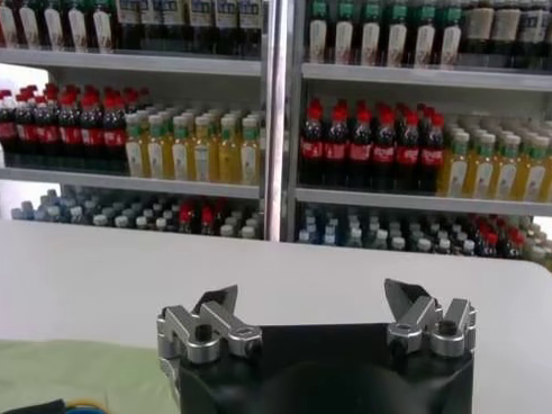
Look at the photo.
Weighing point (139, 242) against the green cloth located at (32, 376) for camera distance, the nearer is the green cloth located at (32, 376).
In the real scene, the green cloth located at (32, 376) and point (32, 223) are separated by 0.395 metres, point to point.
How much farther point (268, 29) is than point (32, 223) from the camera: 0.224 metres.
The direct distance between point (139, 242) and point (88, 392) works out to 0.298 metres.
From the look of it, point (525, 146) is 1.023 metres from the camera.
The Euclidean distance from point (505, 127) to point (525, 146) measures 0.155 metres.
The depth at point (88, 392) is 0.340 metres.
